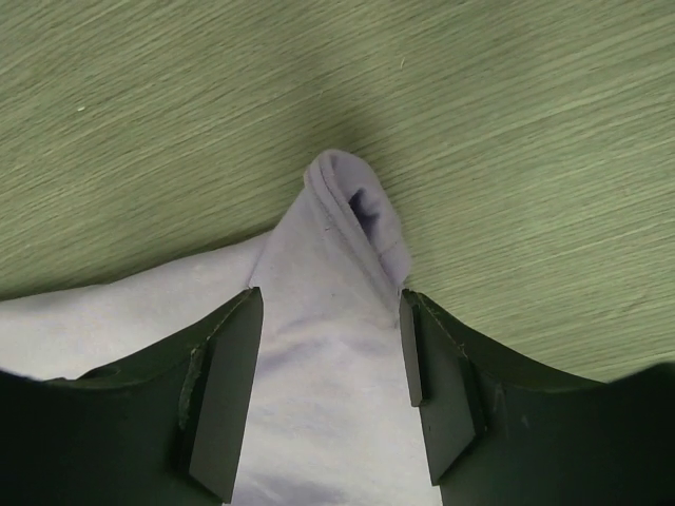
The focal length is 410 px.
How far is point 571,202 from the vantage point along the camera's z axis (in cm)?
18.9

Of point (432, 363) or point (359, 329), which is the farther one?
point (359, 329)

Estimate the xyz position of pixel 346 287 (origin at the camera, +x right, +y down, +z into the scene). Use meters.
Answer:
(0.003, 0.016, 0.194)

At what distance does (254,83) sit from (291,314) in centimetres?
11.3

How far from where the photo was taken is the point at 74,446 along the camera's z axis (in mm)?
51

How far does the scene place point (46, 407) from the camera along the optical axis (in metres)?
0.046

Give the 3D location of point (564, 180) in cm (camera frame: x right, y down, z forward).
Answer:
(10.3, -3.3, 18.7)

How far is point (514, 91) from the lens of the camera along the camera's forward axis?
17.9cm

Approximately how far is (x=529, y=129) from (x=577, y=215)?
0.046 metres

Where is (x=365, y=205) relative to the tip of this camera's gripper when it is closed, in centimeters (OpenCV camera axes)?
(1.4, -3.8, 2.8)

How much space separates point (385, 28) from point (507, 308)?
0.475ft

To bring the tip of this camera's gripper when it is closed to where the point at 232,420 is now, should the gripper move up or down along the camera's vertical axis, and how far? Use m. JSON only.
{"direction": "down", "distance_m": 0.027}

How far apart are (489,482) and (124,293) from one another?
0.194m

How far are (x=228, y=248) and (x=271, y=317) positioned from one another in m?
0.041

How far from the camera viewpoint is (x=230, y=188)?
0.690 feet

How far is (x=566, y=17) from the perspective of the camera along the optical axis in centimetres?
16.8

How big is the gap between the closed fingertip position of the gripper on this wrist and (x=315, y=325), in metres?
0.063

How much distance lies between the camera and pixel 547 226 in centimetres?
19.4

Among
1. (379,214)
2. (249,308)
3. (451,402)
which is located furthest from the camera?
(379,214)

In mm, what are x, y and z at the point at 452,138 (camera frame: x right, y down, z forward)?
(52, -52, 188)

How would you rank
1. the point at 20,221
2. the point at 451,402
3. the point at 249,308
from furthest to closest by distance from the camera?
the point at 20,221
the point at 249,308
the point at 451,402

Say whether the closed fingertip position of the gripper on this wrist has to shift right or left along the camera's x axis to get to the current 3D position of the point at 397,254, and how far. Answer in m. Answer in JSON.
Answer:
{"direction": "right", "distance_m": 0.029}

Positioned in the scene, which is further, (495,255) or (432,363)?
(495,255)

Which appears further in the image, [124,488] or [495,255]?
[495,255]

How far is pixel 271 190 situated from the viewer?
0.682ft

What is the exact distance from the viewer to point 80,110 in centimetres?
20.9

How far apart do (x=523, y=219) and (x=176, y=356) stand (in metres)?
0.167
